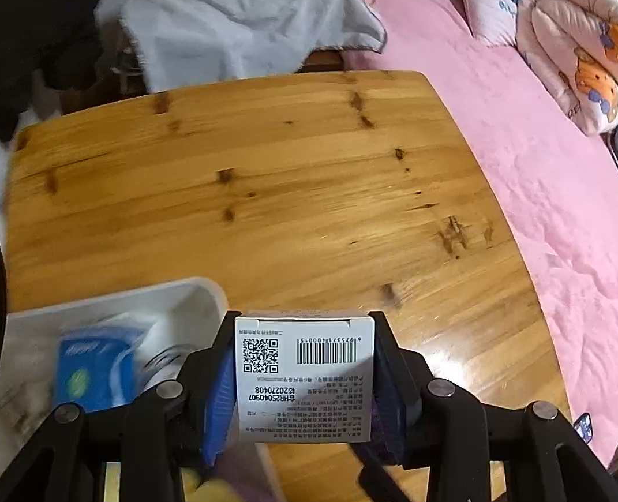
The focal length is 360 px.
Q: distance between the spot at (219, 403) and the spot at (111, 246)?
A: 91.9 centimetres B: 30.5 centimetres C: 53.0 centimetres
-> B
Q: distance between the spot at (451, 14) and the spot at (280, 41)?
A: 90.6 centimetres B: 56.0 centimetres C: 146.6 centimetres
-> B
Q: distance between the spot at (61, 198) and the spot at (464, 487)?
A: 42.2 centimetres B: 25.0 centimetres
-> A
Which of the spot at (568, 40) and the spot at (464, 487) is at the greater distance from the camera?
A: the spot at (568, 40) B: the spot at (464, 487)
-> A
Need the closer of the spot at (219, 403) and the spot at (451, 14) to the camera.
A: the spot at (451, 14) B: the spot at (219, 403)
-> B
Farther one, the spot at (111, 246) or the spot at (280, 41)?
A: the spot at (280, 41) B: the spot at (111, 246)
-> A
Give the depth of the spot at (61, 198) relative to the camera.
A: 32.4 centimetres B: 7.2 centimetres C: 15.3 centimetres D: 68.4 centimetres
-> A
